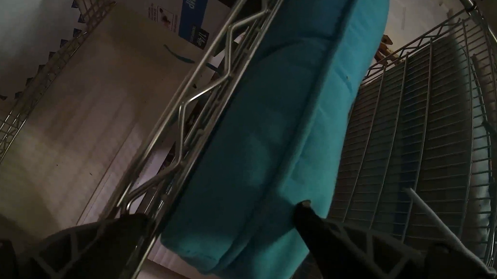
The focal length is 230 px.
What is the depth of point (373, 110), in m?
0.563
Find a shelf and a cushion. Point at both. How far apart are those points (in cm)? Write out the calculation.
Shelf: pixel (225, 77), depth ≈ 13.8 cm
Cushion: pixel (283, 118), depth ≈ 12.0 cm
Offset across the image ≈ 4.0 cm
Depth offset = 13.8 - 12.0 = 1.8 cm
Distance = √(offset across the image² + depth offset²) = √(4.0² + 1.8²) = 4.4 cm
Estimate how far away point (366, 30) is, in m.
0.147
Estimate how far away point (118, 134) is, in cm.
60.5
